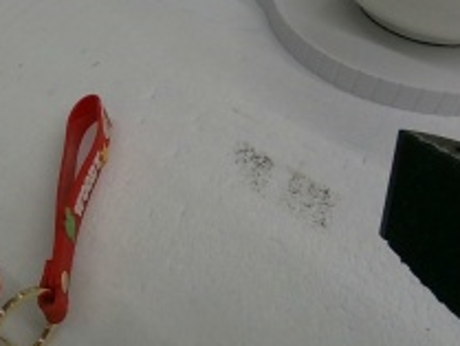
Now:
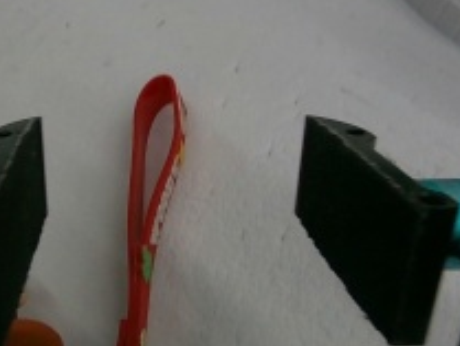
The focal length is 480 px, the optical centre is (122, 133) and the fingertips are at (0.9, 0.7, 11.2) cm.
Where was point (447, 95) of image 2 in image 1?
[312, 113]
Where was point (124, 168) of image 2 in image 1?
[57, 167]
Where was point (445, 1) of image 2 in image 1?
[308, 46]
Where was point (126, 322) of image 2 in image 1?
[50, 262]
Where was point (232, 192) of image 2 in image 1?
[144, 182]
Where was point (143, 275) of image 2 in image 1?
[66, 231]
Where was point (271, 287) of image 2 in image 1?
[171, 249]
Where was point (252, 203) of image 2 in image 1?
[159, 190]
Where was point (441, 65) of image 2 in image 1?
[308, 92]
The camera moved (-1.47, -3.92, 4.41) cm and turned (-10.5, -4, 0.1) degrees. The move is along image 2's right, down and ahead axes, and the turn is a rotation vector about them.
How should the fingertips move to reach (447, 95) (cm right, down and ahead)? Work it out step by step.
In image 1: (312, 113)
Lens distortion: small
Without the rotation = (312, 113) rotated by (10.5, 4, -0.1) degrees = (357, 21)
Parallax in x = 357 - 447 = -90 px
Pixels from centre = 357 - 122 = 235 px
Depth = (focal length * move right - pixels from centre * move ahead) / parallax = (480 * (-1.47) - 235 * 4.41) / (-90) = (-705.6 - 1036.35) / (-90) = -1741.95 / (-90) = 19.4 cm
Right of the camera ~ 13.3 cm
Down from the camera ~ -1.5 cm
Offset = (right, down, depth) - fingertips = (13.3, -1.5, 19.4) - (0.9, 0.7, 11.2) = (12.4, -2.2, 8.2) cm
Between the fingers? no
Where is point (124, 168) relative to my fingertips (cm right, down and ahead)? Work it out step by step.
In image 1: (57, 167)
Lens distortion: small
Without the rotation = (57, 167) rotated by (10.5, 4, -0.1) degrees = (91, 79)
Parallax in y = 79 - 168 = -89 px
Pixels from centre = 79 - 133 = -54 px
Depth = (focal length * move down - pixels from centre * move ahead) / parallax = (480 * (-3.92) - (-54) * 4.41) / (-89) = (-1881.6 - (-238.14)) / (-89) = -1643.46 / (-89) = 18.5 cm
Right of the camera = (x - centre x) * depth / focal length = (124 - 122) * 18.5 / 480 = 0.1 cm
Down from the camera = (y - centre y) * depth / focal length = (168 - 133) * 18.5 / 480 = 1.3 cm
Offset = (right, down, depth) - fingertips = (0.1, 1.3, 18.5) - (0.9, 0.7, 11.2) = (-0.8, 0.6, 7.3) cm
Between the fingers? no
